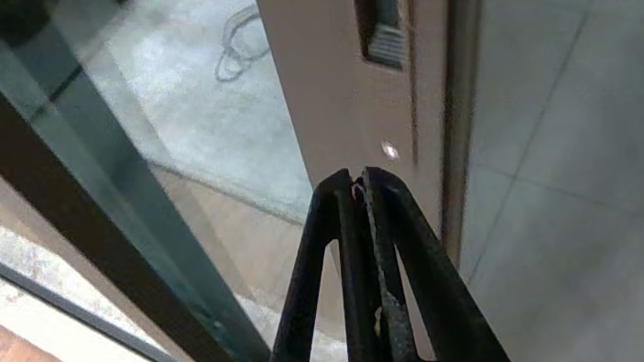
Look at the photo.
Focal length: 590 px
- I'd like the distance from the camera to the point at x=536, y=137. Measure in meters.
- The distance from the camera to the point at x=536, y=137 comes out to 1.5 meters.
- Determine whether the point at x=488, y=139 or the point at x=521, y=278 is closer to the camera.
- Between the point at x=488, y=139 and the point at x=521, y=278, the one that comes first in depth is the point at x=521, y=278.
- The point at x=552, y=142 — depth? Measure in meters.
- From the viewpoint of this photo, the point at x=552, y=142 is 1.5 meters away.
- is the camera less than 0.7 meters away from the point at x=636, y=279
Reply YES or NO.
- NO
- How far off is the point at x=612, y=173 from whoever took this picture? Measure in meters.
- The distance from the camera to the point at x=612, y=173 comes out to 1.4 meters.
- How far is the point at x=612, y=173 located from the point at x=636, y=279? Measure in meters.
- Going straight from the point at x=612, y=173 to the point at x=636, y=279 covers 0.3 meters.
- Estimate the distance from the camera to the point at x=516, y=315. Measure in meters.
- The point at x=516, y=315 lies at roughly 1.3 meters from the camera.
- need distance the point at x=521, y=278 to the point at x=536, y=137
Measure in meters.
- Measured in 3D, the distance from the point at x=521, y=278 to the point at x=536, y=137 is 0.4 meters.
